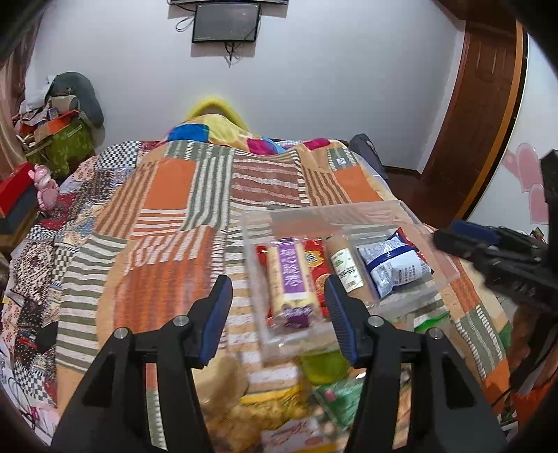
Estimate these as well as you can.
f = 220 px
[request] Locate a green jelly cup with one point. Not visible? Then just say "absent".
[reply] (324,362)
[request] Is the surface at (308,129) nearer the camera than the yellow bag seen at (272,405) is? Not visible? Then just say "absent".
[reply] no
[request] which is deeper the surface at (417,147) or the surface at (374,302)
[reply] surface at (417,147)
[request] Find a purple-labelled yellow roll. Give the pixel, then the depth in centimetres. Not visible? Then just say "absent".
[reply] (291,279), 21cm
